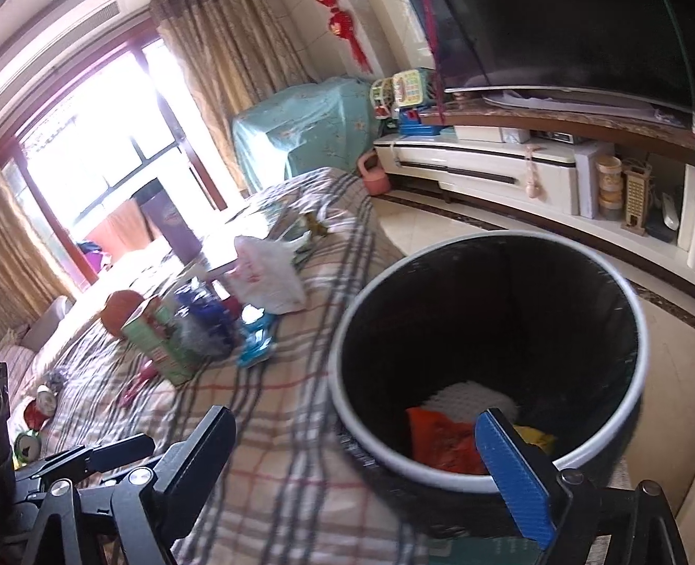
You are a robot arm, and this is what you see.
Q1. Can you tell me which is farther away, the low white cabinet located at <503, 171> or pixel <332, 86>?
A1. Pixel <332, 86>

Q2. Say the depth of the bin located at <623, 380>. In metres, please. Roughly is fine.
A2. Roughly 0.12 m

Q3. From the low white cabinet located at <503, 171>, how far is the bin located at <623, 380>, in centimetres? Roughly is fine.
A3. Roughly 111 cm

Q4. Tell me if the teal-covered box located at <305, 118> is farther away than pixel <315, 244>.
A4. Yes

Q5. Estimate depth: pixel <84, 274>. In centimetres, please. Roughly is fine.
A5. Roughly 211 cm

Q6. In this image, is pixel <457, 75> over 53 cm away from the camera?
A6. Yes

